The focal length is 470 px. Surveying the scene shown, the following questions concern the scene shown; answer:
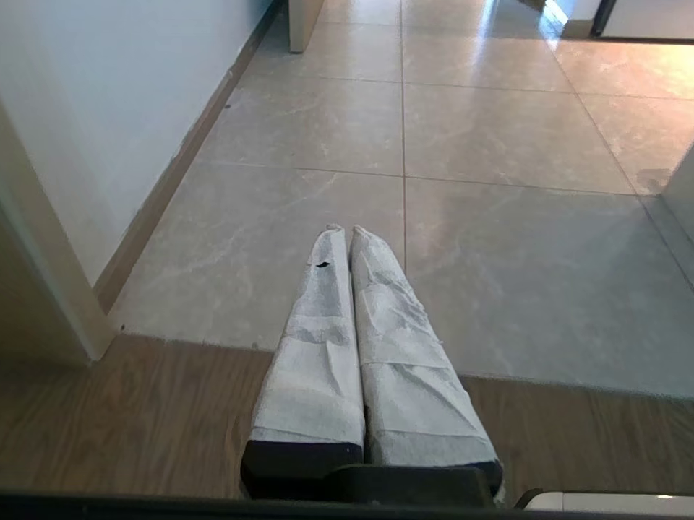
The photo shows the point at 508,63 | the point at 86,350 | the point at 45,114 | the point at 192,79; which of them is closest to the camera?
the point at 45,114

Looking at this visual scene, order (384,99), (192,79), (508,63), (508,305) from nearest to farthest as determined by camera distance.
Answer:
(508,305), (192,79), (384,99), (508,63)

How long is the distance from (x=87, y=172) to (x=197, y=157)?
53.1 cm

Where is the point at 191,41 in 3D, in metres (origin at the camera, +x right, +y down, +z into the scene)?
(-0.425, -0.598, 1.261)

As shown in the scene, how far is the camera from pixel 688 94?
1.777 metres

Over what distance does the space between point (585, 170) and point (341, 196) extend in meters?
0.701

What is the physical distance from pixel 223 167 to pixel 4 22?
2.349 feet

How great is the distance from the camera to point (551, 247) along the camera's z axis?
1.138m

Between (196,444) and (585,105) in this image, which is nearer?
(196,444)

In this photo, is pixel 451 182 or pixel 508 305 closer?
pixel 508 305

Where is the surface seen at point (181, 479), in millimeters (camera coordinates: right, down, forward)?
(-252, 336, 691)

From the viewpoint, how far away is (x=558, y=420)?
81.9cm

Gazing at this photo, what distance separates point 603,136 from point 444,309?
0.942m

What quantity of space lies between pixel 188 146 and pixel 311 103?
19.85 inches

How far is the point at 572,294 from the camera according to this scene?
1.034 m

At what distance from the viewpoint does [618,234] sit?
1189 mm

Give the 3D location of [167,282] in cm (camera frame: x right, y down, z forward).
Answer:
(-38.4, 4.7, 97.3)

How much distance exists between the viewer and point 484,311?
979mm

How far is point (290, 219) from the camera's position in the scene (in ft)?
3.769

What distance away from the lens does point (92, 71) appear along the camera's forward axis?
0.806 metres

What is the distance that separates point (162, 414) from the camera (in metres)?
0.762

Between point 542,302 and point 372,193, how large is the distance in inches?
19.17

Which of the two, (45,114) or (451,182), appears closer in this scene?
(45,114)
